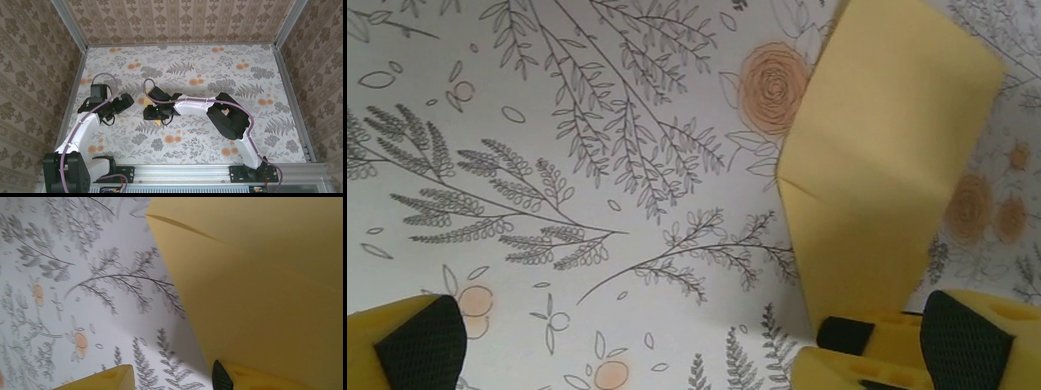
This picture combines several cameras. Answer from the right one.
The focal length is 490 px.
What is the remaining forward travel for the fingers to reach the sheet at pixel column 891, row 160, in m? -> 0.140 m.
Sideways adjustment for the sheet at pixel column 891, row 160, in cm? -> 10.1 cm to the right.
